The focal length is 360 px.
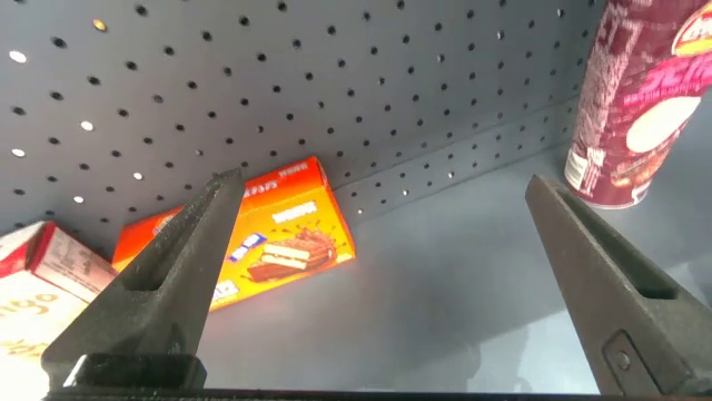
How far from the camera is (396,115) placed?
30.3 cm

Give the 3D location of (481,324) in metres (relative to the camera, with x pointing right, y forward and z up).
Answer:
(0.095, 0.282, -0.095)

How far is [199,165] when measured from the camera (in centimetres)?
28.1

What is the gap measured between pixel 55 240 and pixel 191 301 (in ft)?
0.854

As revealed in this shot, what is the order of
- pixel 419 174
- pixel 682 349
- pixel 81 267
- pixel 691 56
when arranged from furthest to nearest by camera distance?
pixel 419 174, pixel 81 267, pixel 691 56, pixel 682 349

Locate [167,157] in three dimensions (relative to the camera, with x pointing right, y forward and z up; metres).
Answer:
(-0.142, 0.269, 0.034)

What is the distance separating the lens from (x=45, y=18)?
19.3 cm

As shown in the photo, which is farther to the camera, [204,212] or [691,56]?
[691,56]

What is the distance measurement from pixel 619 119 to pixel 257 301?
329 mm

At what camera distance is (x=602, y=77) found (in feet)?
0.808

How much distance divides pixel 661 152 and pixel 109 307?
357 millimetres

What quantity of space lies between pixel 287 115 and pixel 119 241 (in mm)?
168

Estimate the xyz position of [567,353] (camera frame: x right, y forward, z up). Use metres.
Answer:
(0.148, 0.255, -0.106)

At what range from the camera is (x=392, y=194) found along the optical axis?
362 mm

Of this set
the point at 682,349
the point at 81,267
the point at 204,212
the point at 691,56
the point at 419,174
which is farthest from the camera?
the point at 419,174

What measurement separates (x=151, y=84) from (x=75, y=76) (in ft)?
0.134

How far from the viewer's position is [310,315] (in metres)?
0.319

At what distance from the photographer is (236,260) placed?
308 mm

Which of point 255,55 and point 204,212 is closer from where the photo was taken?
point 204,212

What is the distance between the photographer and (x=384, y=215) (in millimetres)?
374

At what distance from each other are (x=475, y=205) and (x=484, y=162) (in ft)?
0.154

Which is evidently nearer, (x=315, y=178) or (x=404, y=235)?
(x=315, y=178)

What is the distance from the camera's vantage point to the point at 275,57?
9.54 inches
